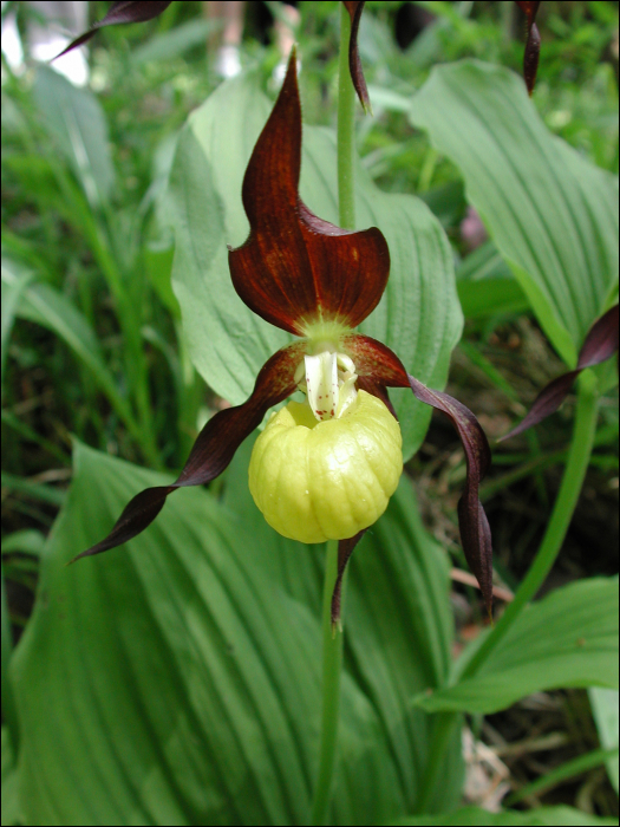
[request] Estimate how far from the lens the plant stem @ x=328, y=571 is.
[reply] Roughly 0.114 metres.
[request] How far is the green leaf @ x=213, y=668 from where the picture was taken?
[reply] Roughly 0.137 metres.
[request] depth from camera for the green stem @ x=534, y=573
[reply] Roughly 0.149 metres.
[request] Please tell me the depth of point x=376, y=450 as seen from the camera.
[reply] Roughly 0.098 metres.
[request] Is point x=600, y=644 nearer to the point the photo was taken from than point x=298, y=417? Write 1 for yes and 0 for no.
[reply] 0
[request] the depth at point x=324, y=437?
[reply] Roughly 0.098 metres.
